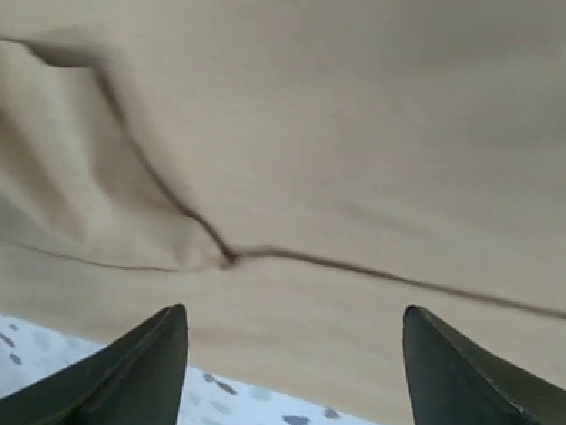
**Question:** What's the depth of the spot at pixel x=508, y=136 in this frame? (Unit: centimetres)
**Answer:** 17.8

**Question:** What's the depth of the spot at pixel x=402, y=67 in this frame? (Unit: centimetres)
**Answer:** 18.0

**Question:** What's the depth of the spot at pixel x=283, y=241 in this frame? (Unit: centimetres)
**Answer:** 24.7

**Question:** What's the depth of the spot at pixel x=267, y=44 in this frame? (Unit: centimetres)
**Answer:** 19.5

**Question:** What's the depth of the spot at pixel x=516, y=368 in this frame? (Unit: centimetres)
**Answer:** 9.6

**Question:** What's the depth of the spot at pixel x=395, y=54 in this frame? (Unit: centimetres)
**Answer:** 17.8

